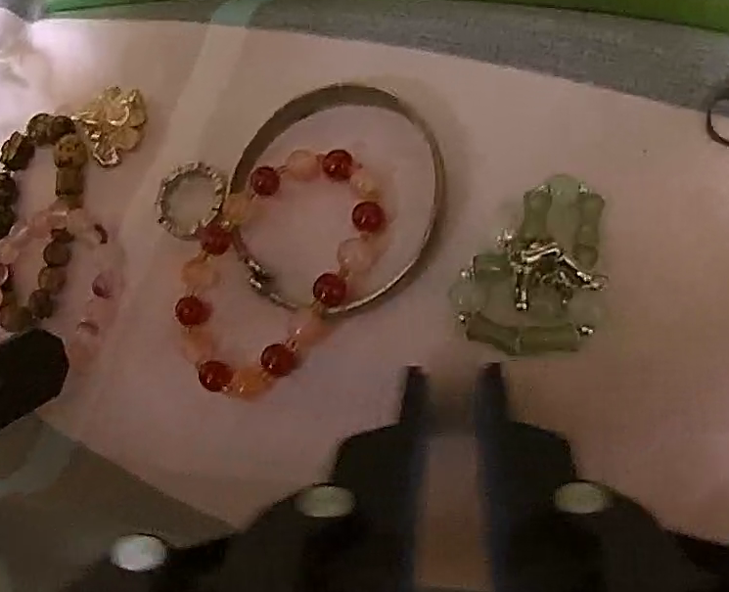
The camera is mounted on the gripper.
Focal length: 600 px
please estimate depth for the gold brooch
In centimeters, please.
=> The gold brooch appears at a camera distance of 16.7 cm.
Is the point at (318, 52) at a shallower depth than the point at (713, 415)? Reply YES or NO.
=> NO.
